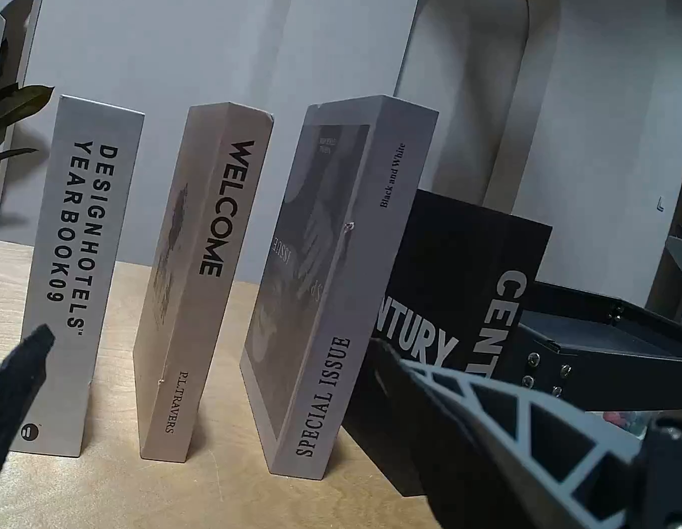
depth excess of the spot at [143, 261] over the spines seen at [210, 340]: 143 centimetres
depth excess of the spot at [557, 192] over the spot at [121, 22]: 97 centimetres
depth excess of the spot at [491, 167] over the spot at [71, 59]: 104 centimetres
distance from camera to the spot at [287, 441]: 35 centimetres
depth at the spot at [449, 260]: 38 centimetres
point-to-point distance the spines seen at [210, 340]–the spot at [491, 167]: 236 centimetres
